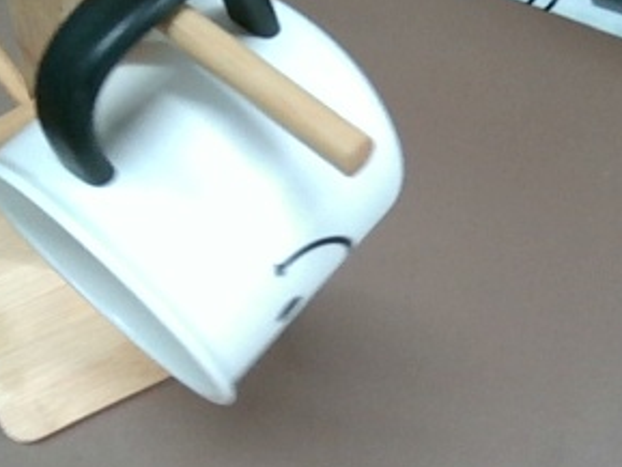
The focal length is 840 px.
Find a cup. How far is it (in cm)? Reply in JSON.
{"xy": [192, 218], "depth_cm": 20.5}
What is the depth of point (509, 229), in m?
0.565
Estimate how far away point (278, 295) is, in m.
0.223
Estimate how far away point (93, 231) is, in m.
0.198
